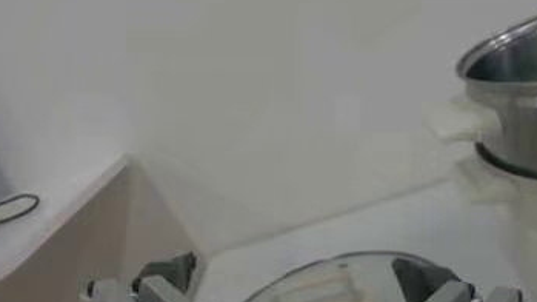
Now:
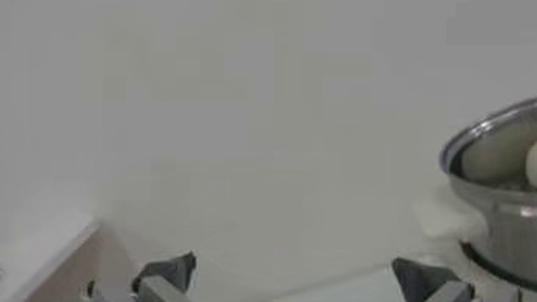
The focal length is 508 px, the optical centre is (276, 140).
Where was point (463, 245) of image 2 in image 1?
[478, 146]
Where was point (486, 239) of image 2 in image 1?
[500, 137]
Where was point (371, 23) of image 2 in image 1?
out of view
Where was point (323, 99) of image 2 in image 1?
[343, 28]
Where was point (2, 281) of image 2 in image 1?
[42, 208]
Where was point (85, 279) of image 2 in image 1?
[119, 214]
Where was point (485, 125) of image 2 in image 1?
[504, 37]
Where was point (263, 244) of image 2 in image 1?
[288, 175]
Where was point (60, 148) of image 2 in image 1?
[89, 88]
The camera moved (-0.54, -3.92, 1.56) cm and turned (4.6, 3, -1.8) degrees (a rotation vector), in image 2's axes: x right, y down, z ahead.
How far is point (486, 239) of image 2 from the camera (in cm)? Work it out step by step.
Match in image 1: (500, 137)
Lens distortion: small
With the camera's turn undone = (500, 137) rotated by (-4.6, -3, 1.8) degrees = (469, 184)
Shift in y = 184 − 239 = -55 px
Pixels from centre = 184 − 140 = 44 px
Depth = (focal length × move down − pixels from centre × move ahead) ÷ shift = (508 × (-3.92) − 44 × 1.56) ÷ (-55) = (-1991.36 − 68.64) ÷ (-55) = -2060 ÷ (-55) = 37.5 cm
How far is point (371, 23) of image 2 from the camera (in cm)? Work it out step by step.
Match in image 1: out of view, so can't triangulate
Estimated depth ≈ 67.2 cm
